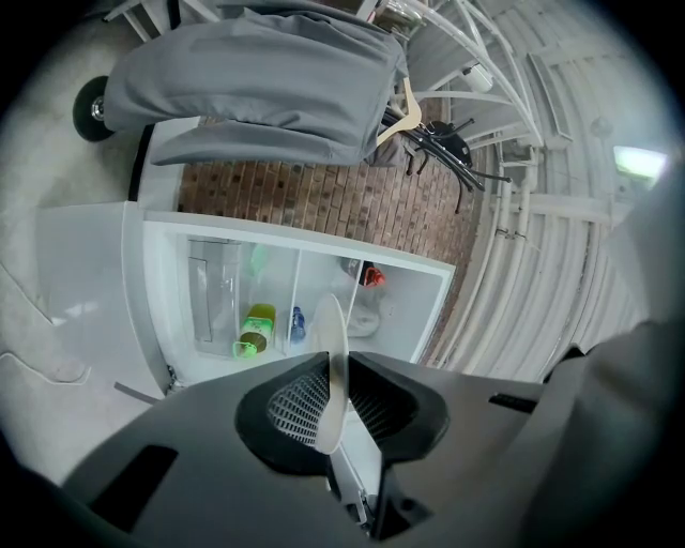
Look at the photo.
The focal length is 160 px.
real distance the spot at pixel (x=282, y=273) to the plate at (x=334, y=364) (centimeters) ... 68
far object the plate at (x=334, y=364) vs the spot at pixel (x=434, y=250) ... spot at pixel (x=434, y=250)
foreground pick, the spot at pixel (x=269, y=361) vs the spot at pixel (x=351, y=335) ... spot at pixel (x=269, y=361)
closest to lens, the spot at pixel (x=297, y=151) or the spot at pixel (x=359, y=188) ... spot at pixel (x=297, y=151)
